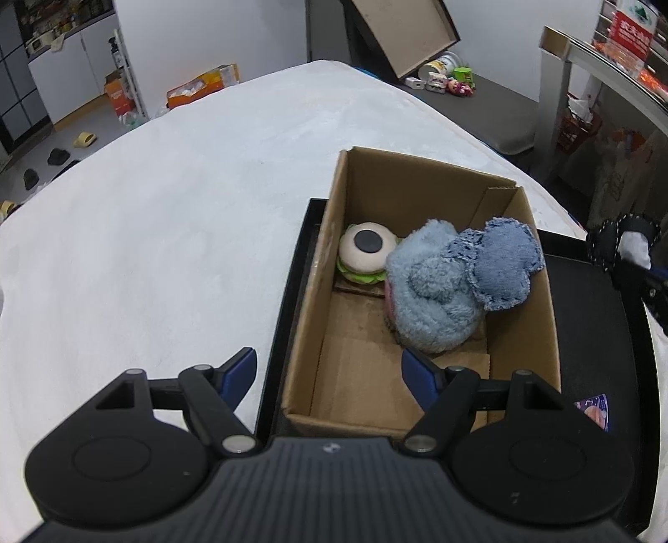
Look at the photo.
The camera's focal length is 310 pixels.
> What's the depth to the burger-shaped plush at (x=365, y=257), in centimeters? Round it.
24 cm.
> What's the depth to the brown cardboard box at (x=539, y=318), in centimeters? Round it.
17 cm.
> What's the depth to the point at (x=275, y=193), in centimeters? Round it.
35 cm.
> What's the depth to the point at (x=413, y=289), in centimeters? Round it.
21 cm.
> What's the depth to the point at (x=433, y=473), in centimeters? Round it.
5 cm.
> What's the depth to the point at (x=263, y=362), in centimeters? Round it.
24 cm.
